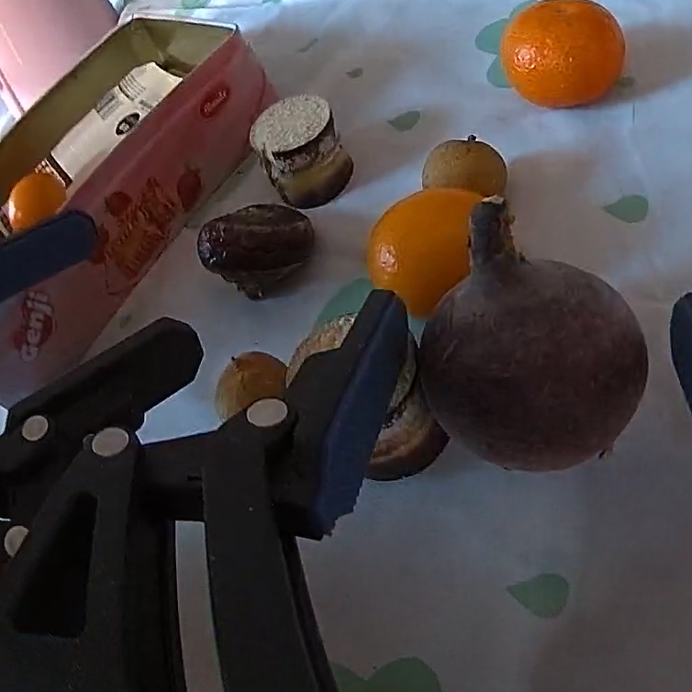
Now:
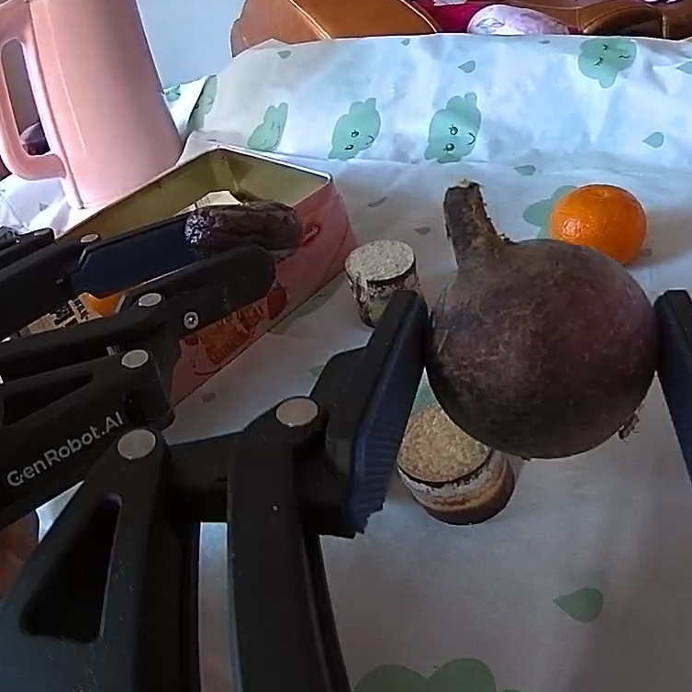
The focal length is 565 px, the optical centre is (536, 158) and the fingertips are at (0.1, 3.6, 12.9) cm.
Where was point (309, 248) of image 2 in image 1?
[219, 117]
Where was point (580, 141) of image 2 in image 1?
out of view
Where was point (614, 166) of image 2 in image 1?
out of view
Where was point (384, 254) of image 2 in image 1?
[294, 115]
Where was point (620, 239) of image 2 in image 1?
[589, 68]
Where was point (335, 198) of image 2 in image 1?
[244, 52]
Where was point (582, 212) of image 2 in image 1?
[538, 34]
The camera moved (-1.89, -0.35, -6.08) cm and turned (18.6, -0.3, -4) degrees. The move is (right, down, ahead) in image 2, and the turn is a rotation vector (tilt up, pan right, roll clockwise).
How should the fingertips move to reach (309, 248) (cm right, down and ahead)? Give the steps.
In image 1: (219, 117)
Lens distortion: too large to triangulate
Estimated depth ≈ 26.8 cm
Right of the camera ≈ -11.5 cm
Down from the camera ≈ 4.6 cm
From the fingertips = (right, down, depth) − fingertips = (-11.5, 4.6, 26.8) − (0.1, 3.6, 12.9) = (-11.6, 1.0, 13.9) cm
If I closed now, would that point be between the fingertips? no
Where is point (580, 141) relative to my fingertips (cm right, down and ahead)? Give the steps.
In image 1: out of view, so can't triangulate
Estimated depth ≈ 38.9 cm
Right of the camera = (x − centre x) × depth / focal length = (580 − 536) × 38.9 / 565 = 3.0 cm
Down from the camera = (y − centre y) × depth / focal length = (141 − 158) × 38.9 / 565 = -1.2 cm
From the fingertips = (right, down, depth) − fingertips = (3.0, -1.2, 38.9) − (0.1, 3.6, 12.9) = (2.9, -4.8, 26.0) cm
If I closed now, would that point be between the fingertips? no
